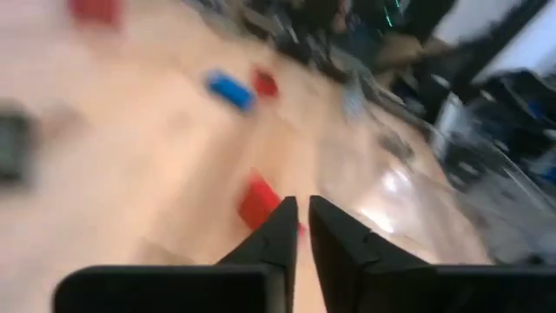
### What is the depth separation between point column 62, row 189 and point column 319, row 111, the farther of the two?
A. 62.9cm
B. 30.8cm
B

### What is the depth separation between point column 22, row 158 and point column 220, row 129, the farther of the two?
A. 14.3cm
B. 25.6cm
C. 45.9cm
A

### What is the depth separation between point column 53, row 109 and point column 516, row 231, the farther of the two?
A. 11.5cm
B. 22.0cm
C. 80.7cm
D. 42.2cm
A

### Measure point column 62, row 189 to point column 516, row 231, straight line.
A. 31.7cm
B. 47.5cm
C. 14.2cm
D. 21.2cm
B

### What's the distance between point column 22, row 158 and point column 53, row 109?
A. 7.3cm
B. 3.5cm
A

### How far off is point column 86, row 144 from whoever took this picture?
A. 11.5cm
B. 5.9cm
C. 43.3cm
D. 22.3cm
D

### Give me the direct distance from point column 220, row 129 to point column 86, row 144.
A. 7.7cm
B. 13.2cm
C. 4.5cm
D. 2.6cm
B

